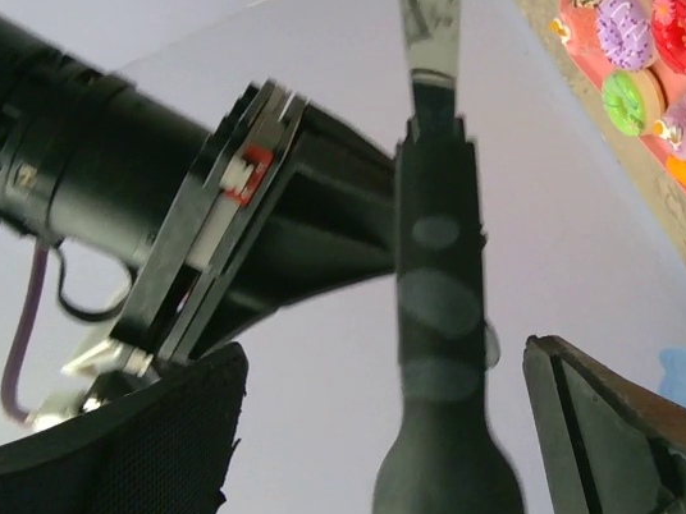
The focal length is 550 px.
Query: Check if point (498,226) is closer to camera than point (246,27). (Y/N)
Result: Y
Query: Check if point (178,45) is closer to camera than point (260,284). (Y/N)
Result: N
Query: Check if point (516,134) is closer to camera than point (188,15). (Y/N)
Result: Y
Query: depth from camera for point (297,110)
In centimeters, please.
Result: 20.2 cm from the camera.
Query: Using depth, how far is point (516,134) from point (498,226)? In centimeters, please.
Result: I'd say 12.8 cm.
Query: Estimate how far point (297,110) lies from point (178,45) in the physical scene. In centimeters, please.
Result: About 76.0 cm, straight-line.
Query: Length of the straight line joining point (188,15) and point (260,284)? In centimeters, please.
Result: About 74.7 cm.
